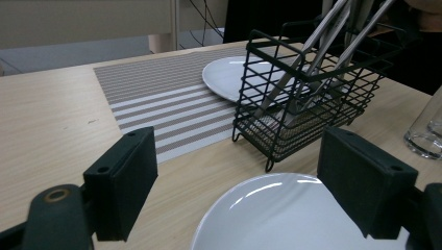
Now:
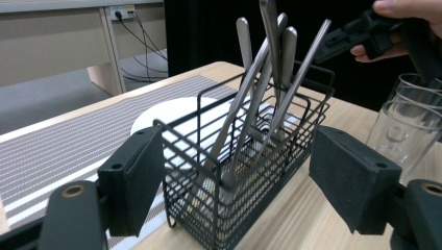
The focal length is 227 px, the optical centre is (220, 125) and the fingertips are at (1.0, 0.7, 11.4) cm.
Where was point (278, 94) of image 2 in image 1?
[349, 37]
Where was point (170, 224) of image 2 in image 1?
[233, 138]
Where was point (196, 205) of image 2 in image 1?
[258, 125]
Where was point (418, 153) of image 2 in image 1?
out of view
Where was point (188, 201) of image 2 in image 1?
[251, 121]
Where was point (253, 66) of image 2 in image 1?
[332, 11]
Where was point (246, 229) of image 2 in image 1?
[298, 149]
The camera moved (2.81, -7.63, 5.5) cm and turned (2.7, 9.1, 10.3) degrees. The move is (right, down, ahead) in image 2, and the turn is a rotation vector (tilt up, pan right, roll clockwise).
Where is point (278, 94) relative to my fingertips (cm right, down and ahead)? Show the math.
In image 1: (349, 37)
Lens distortion: small
Without the rotation = (349, 37) rotated by (-2.7, -9.1, -10.3) degrees = (288, 38)
Shift in y = 38 - 94 = -56 px
Pixels from centre = 38 - 125 = -87 px
Depth = (focal length * move down - pixels from centre * move ahead) / shift = (227 * (-7.63) - (-87) * 5.5) / (-56) = (-1732.01 - (-478.5)) / (-56) = -1253.51 / (-56) = 22.4 cm
Right of the camera = (x - centre x) * depth / focal length = (278 - 220) * 22.4 / 227 = 5.7 cm
Down from the camera = (y - centre y) * depth / focal length = (94 - 125) * 22.4 / 227 = -3.1 cm
From the fingertips = (right, down, depth) - fingertips = (5.7, -3.1, 22.4) - (1.0, 0.7, 11.4) = (4.7, -3.8, 11.0) cm
Between the fingers? no
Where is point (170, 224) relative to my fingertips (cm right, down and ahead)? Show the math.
In image 1: (233, 138)
Lens distortion: small
Without the rotation = (233, 138) rotated by (-2.7, -9.1, -10.3) degrees = (200, 149)
Shift in y = 149 - 224 = -75 px
Pixels from centre = 149 - 125 = 24 px
Depth = (focal length * move down - pixels from centre * move ahead) / shift = (227 * (-7.63) - 24 * 5.5) / (-75) = (-1732.01 - 132) / (-75) = -1864.01 / (-75) = 24.9 cm
Right of the camera = (x - centre x) * depth / focal length = (170 - 220) * 24.9 / 227 = -5.5 cm
Down from the camera = (y - centre y) * depth / focal length = (224 - 125) * 24.9 / 227 = 10.9 cm
From the fingertips = (right, down, depth) - fingertips = (-5.5, 10.9, 24.9) - (1.0, 0.7, 11.4) = (-6.5, 10.2, 13.5) cm
Between the fingers? no
